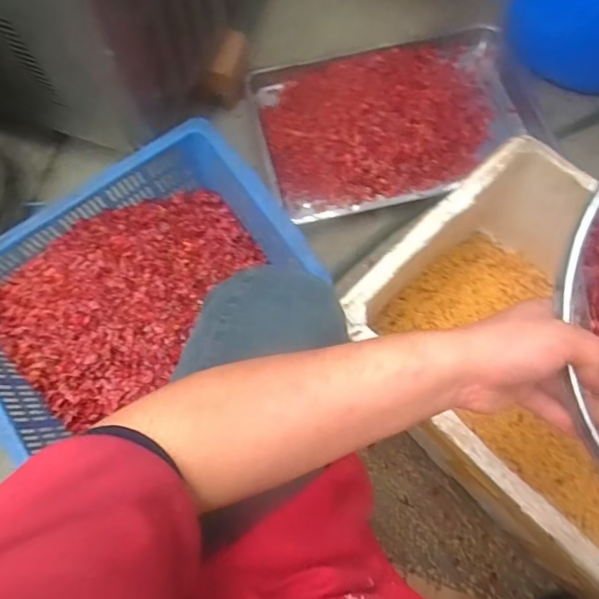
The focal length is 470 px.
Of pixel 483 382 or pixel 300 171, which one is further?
pixel 300 171

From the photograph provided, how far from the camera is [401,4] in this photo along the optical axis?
120.1 centimetres

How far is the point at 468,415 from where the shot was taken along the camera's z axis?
29.84 inches

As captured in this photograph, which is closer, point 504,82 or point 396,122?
point 396,122

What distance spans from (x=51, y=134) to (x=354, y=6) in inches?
30.30

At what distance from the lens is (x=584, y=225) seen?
1.091 ft

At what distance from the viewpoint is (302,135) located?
1.01 metres

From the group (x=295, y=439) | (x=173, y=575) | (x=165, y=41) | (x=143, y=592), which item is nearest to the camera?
(x=143, y=592)

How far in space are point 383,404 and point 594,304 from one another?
21.3 cm

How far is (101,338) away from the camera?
2.575 ft

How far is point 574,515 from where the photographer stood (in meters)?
0.73

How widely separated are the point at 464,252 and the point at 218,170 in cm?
49.8

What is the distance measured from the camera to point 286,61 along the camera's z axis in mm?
1112

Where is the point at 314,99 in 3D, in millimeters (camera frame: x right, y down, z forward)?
(32, -428, 1038)

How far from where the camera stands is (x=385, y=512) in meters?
0.84

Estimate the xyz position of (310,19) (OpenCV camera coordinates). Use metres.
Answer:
(0.026, -0.661, 1.151)

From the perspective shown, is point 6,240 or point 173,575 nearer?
point 173,575

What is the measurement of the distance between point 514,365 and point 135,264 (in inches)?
26.59

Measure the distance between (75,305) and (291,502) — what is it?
557mm

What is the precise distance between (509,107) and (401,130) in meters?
0.29

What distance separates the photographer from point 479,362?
300 millimetres

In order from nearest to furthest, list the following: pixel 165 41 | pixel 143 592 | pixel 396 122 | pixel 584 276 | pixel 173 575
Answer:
1. pixel 143 592
2. pixel 173 575
3. pixel 584 276
4. pixel 165 41
5. pixel 396 122

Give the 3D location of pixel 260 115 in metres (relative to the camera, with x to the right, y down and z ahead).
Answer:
(-0.086, -0.404, 1.059)
